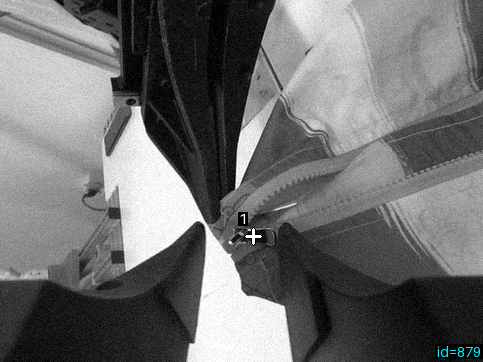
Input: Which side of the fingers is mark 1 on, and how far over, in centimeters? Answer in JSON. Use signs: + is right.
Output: {"right_cm": 0.6}
